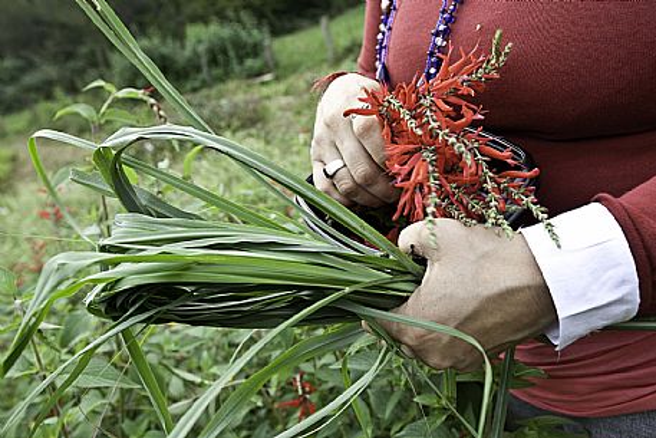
Q: Does the white shirt cuff measure wider than 20 centimetres across? (yes/no)
A: no
Q: Depth estimate for the white shirt cuff, please. In cm, please. Tell me briefly.
A: It's roughly 78.7 centimetres from the lens.
